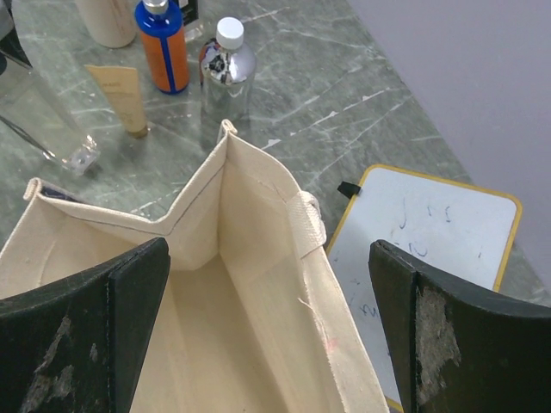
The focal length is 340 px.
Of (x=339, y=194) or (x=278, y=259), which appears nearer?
(x=278, y=259)

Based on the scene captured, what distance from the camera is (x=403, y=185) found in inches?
19.46

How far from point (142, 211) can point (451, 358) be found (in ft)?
1.508

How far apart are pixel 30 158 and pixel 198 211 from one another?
14.34 inches

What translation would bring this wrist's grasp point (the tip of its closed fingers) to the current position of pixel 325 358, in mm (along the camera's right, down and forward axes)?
(31, 84, 70)

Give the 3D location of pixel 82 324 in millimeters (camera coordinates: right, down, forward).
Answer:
(-48, 29, 81)

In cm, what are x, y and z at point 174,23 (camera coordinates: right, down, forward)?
(-13.1, -21.9, 40.7)

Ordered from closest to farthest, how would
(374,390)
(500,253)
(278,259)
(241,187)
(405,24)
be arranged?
(374,390) → (241,187) → (278,259) → (500,253) → (405,24)

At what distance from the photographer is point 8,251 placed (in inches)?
7.12

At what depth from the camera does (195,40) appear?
0.562 m

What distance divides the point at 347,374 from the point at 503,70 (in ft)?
1.552

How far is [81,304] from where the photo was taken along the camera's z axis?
8.1 cm

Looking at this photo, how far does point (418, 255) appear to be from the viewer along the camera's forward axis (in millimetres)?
439

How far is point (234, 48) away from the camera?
397 millimetres

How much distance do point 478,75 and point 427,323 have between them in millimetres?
529

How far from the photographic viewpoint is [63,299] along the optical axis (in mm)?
76

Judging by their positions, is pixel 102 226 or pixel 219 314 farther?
pixel 219 314

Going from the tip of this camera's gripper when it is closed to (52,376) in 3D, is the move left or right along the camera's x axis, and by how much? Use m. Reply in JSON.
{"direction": "left", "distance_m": 0.046}

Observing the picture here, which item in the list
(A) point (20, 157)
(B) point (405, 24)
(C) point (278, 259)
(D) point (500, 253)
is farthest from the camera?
(B) point (405, 24)

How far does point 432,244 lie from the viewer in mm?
440

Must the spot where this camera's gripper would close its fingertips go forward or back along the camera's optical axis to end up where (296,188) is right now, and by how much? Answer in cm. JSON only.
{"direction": "forward", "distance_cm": 7.2}

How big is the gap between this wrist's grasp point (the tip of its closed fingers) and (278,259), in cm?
16.4

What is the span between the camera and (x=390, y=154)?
57.6 centimetres

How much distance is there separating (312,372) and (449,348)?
26.3 centimetres

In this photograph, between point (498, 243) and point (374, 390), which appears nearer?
point (374, 390)

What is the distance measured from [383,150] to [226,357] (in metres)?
0.405

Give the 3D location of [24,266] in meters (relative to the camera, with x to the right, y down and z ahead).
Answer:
(-0.147, 0.036, 0.191)
